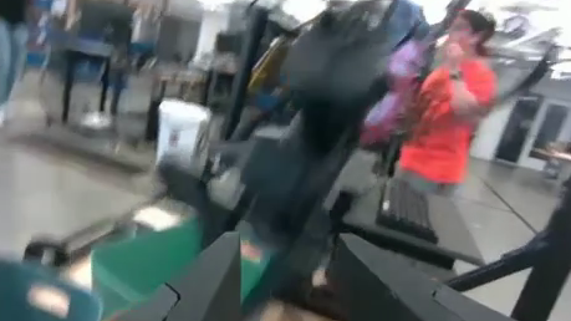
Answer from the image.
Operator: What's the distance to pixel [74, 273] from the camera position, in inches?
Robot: About 25.1 inches
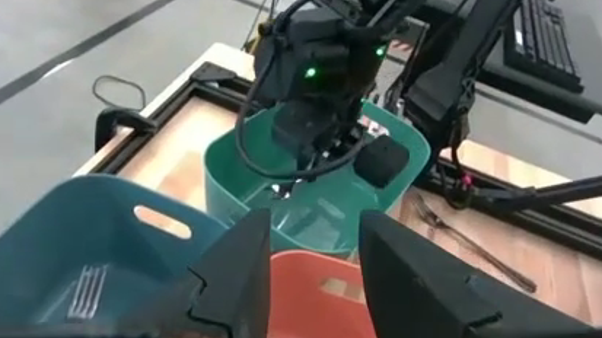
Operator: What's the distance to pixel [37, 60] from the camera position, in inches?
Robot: About 81.0 inches
